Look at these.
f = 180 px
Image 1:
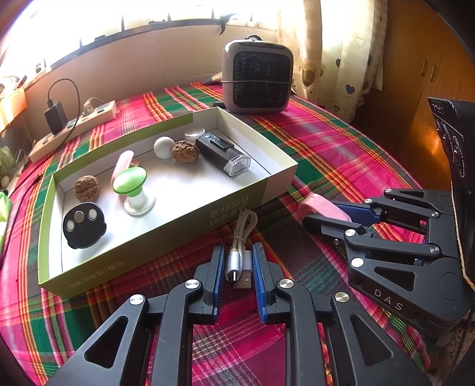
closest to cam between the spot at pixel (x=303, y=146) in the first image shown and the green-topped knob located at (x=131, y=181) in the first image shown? green-topped knob located at (x=131, y=181) in the first image shown
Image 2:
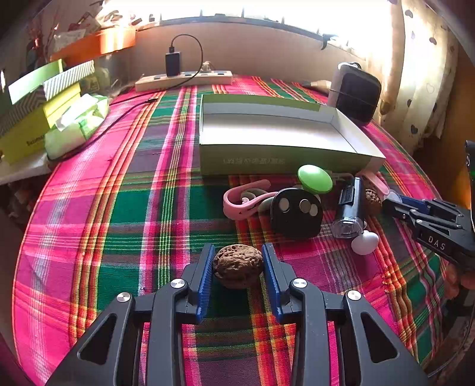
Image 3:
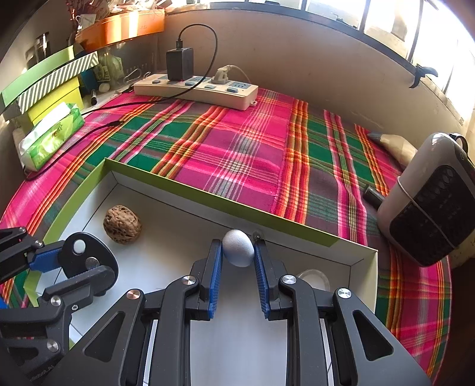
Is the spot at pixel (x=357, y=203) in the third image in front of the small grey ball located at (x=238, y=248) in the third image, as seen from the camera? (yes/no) no
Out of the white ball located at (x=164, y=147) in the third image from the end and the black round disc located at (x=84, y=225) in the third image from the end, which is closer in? black round disc
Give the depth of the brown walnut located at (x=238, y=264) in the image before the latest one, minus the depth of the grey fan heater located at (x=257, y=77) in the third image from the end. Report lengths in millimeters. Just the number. -137
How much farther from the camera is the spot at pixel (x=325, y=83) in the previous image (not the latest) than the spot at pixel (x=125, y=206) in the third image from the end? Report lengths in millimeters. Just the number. 296
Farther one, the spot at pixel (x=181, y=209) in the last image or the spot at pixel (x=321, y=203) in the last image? spot at pixel (x=321, y=203) in the last image
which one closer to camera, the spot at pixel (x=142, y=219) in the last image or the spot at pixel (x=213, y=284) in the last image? spot at pixel (x=213, y=284) in the last image
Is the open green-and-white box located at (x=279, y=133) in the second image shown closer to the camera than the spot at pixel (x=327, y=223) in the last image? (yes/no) no
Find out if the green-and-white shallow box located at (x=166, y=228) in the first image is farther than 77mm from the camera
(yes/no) yes
